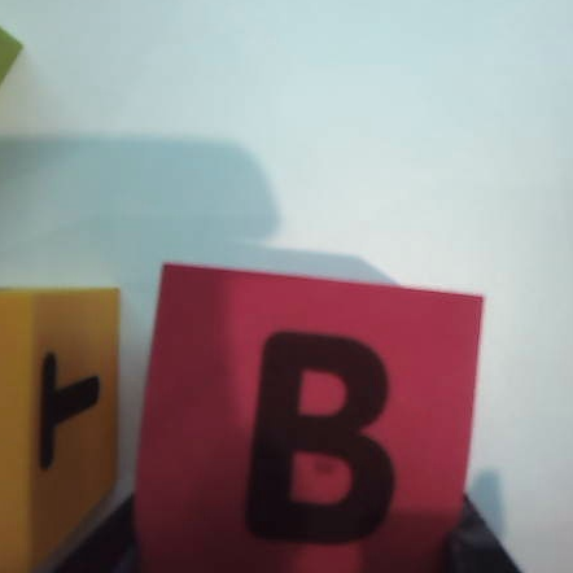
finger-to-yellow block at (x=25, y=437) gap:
5.0 cm.
